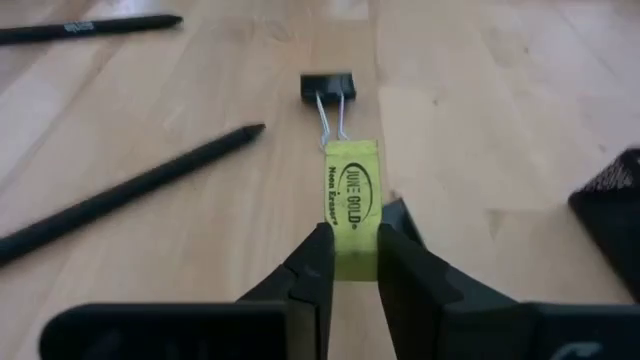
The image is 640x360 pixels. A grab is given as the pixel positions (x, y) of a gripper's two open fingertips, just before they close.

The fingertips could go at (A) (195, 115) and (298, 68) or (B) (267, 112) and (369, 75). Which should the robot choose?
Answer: B

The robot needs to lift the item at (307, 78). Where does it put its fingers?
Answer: [[262, 99], [390, 99]]

